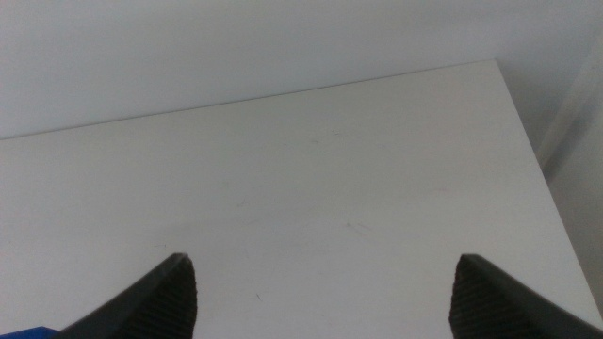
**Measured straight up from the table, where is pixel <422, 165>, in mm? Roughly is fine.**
0 mm

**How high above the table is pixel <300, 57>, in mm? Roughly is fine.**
60 mm

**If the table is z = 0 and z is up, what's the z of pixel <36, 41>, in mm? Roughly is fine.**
153 mm

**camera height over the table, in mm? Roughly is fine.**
456 mm

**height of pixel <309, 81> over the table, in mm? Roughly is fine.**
15 mm

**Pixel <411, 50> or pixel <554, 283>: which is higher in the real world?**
pixel <411, 50>

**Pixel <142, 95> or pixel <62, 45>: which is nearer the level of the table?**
pixel <142, 95>

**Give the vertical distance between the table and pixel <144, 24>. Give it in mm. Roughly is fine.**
145 mm

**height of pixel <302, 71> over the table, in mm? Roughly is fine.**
35 mm

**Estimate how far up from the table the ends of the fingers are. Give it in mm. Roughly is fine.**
339 mm

